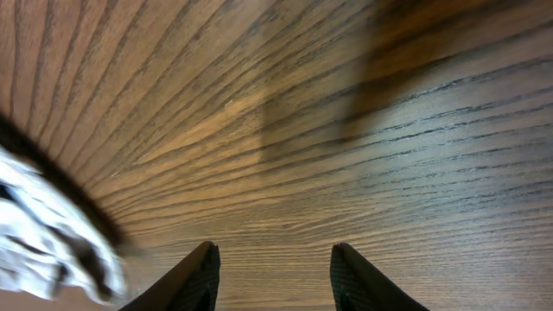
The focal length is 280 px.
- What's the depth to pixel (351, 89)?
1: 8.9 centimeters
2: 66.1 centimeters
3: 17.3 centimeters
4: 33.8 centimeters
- 1
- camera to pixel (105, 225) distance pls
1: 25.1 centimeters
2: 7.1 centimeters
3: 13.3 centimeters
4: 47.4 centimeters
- 1
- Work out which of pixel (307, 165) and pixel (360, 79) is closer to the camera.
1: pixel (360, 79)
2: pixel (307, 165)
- 1
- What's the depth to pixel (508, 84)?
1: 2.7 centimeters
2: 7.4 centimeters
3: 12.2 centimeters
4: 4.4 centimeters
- 2
